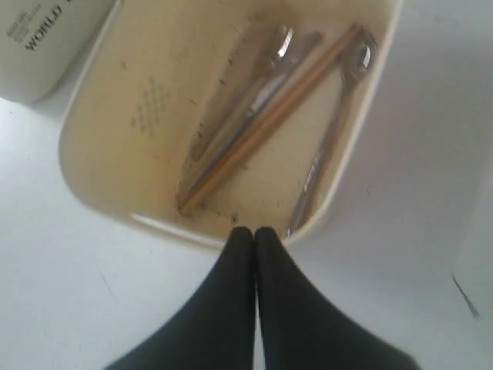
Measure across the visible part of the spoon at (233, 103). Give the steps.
Physical size ≈ 16.2 cm
Opposite edges: (192, 159), (291, 28)
Size in pixels = √((291 - 192)² + (159 - 28)²) = 164 px
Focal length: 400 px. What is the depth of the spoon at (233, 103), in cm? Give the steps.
Distance = focal length × physical size / size in pixels = 400 × 16.2 / 164 = 39.5 cm
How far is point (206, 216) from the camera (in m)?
0.366
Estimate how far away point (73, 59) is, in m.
0.463
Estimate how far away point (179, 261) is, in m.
0.353
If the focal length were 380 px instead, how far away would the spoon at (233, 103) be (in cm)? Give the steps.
Distance = focal length × physical size / size in pixels = 380 × 16.2 / 164 = 37.5 cm
